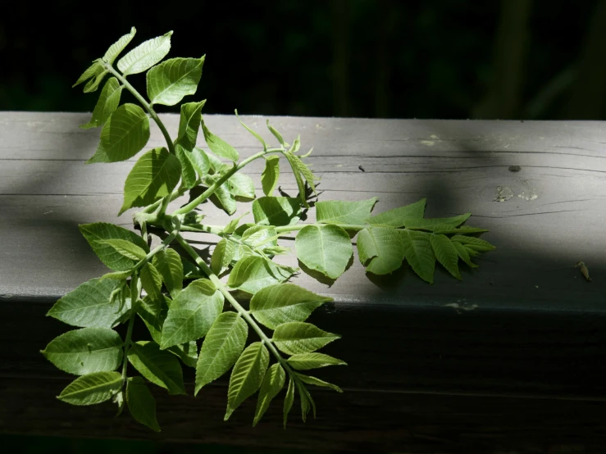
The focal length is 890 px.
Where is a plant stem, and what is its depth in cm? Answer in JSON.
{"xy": [232, 300], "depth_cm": 50.6}
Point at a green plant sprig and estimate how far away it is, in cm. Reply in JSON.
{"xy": [235, 257], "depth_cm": 54.1}
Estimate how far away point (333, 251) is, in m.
0.548
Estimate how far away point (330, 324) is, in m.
0.535
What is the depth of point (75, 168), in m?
0.678
